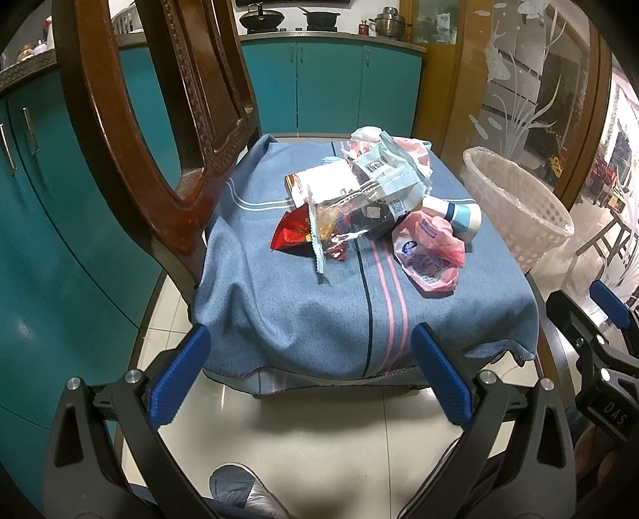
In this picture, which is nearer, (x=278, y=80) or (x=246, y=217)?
(x=246, y=217)

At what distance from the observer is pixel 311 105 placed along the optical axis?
1.41 metres

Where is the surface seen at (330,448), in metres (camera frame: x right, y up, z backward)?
(0.048, -0.436, -0.434)

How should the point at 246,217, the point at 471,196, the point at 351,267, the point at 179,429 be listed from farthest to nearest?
the point at 179,429
the point at 471,196
the point at 246,217
the point at 351,267

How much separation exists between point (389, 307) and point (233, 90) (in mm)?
366

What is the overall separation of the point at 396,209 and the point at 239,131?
0.25m

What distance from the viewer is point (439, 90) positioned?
1.07 m

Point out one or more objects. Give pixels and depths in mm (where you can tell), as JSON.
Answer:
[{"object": "clear snack wrapper", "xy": [352, 222]}, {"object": "white lattice basket", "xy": [515, 208], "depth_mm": 270}, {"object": "paper cup", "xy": [459, 212], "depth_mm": 238}, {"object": "blue cloth", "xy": [320, 311], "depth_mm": 219}, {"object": "red packet", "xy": [292, 236], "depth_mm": 260}, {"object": "crumpled pink bag", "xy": [429, 256], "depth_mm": 221}]

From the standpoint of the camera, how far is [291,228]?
262mm

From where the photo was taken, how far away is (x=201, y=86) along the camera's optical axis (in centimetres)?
20.3

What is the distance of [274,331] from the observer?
21.6 cm

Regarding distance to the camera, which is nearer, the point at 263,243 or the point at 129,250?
the point at 263,243

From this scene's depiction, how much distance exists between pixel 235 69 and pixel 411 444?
887 mm

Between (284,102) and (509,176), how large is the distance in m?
1.43

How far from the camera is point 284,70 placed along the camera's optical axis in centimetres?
121.4

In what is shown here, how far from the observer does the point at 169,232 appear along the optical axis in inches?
6.16

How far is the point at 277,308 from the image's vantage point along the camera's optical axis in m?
0.22

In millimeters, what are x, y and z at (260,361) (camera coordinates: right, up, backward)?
(-51, -110, -238)
